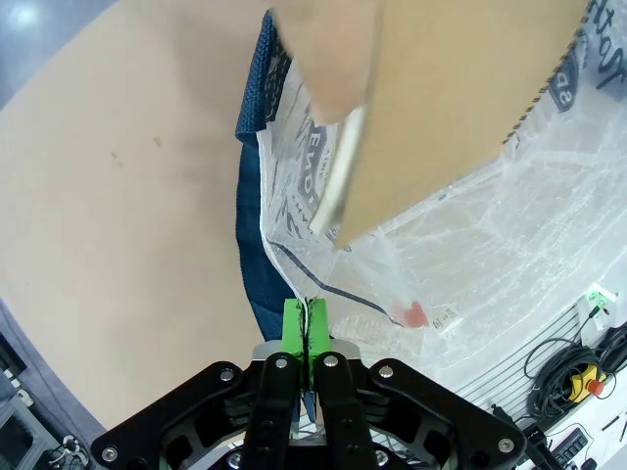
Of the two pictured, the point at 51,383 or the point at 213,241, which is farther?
the point at 51,383

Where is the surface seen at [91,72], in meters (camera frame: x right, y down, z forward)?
(-0.268, -0.202, 0.337)

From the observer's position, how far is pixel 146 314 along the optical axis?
0.424 meters

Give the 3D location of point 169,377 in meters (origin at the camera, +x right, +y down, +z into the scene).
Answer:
(-0.204, 0.197, 0.453)

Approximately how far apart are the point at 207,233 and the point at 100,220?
0.469ft

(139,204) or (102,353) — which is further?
(102,353)

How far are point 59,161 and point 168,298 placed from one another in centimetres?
23.1

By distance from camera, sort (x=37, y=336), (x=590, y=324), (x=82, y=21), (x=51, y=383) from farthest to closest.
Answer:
1. (x=51, y=383)
2. (x=590, y=324)
3. (x=37, y=336)
4. (x=82, y=21)

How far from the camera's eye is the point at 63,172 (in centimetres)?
36.6

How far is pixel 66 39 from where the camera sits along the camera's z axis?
31.8 centimetres

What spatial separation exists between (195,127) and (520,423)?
3.294 feet

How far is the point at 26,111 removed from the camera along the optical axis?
0.337m

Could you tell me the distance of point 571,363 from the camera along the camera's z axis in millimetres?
653

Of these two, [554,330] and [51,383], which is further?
[51,383]

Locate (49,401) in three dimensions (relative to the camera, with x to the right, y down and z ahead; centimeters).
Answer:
(-149.7, 92.2, 145.8)

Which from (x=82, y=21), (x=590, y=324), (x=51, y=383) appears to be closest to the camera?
(x=82, y=21)

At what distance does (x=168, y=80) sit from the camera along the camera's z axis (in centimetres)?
35.0

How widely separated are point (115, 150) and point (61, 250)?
0.527 feet

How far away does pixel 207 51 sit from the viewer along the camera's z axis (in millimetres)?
345

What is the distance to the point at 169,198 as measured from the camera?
0.387m

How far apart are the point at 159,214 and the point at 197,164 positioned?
0.249ft

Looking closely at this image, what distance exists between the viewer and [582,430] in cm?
70.3

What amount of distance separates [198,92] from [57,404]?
6.684 ft
